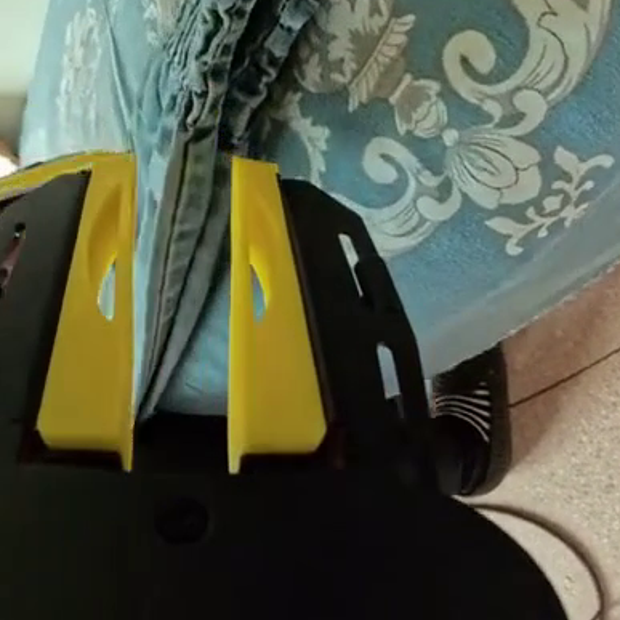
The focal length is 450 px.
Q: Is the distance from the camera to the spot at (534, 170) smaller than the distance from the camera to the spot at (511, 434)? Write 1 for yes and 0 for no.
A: 1
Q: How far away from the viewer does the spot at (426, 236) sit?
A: 8.2 inches.
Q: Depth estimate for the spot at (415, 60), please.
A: 6.6 inches.
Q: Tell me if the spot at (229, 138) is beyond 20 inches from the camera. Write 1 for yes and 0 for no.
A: 0
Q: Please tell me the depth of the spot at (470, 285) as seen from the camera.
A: 9.3 inches.
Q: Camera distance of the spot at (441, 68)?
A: 6.3 inches.
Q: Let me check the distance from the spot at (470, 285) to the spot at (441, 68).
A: 4.5 inches.
